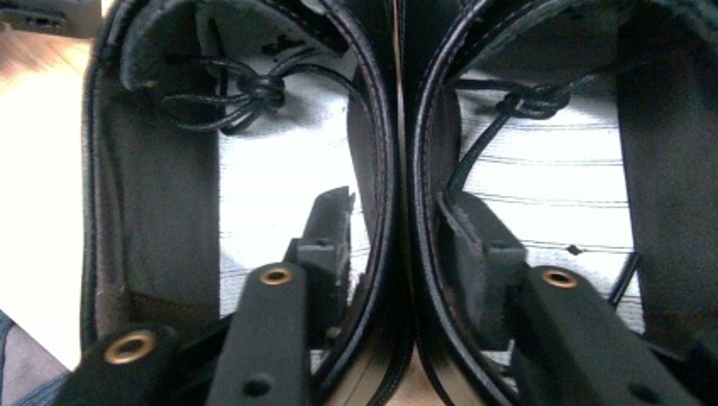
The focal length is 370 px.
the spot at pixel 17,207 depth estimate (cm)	19.7
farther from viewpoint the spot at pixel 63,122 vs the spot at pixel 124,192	spot at pixel 63,122
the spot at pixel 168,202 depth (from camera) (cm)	14.1
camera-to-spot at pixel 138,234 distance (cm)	12.7
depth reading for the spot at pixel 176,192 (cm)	14.7
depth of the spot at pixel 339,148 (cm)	18.2
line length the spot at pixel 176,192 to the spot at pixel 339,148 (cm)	7.6
